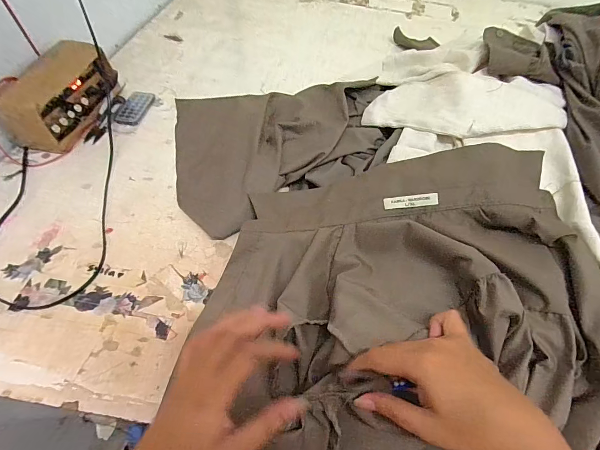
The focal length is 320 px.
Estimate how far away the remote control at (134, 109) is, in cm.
57.6
